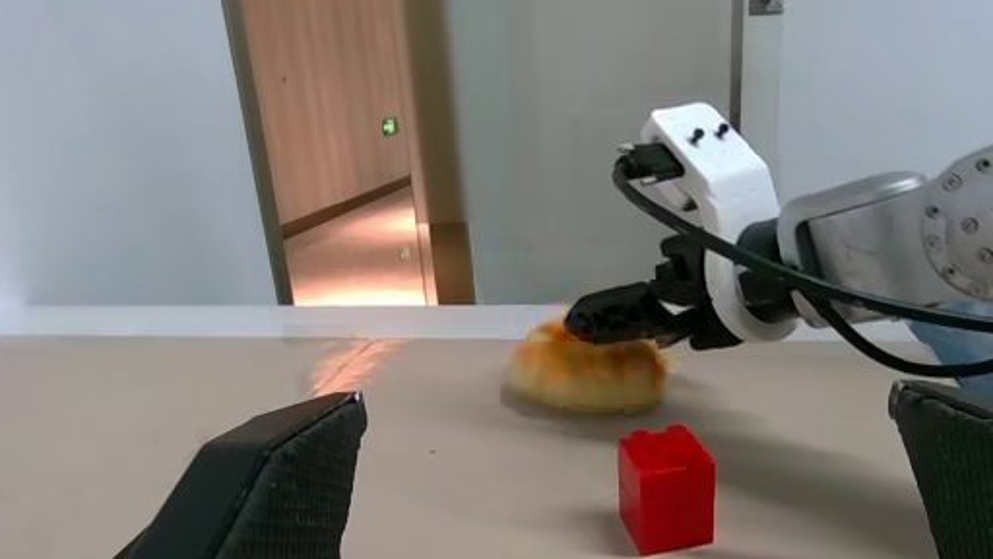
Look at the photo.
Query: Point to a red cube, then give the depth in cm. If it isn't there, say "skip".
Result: [668, 488], 29 cm
